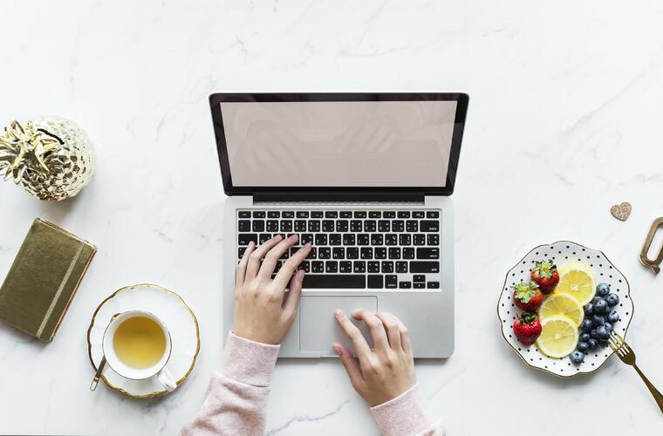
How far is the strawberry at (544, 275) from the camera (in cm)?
88.8
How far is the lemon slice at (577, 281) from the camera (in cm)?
90.7
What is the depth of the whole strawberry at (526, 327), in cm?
89.1
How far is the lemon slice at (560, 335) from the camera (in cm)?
90.0
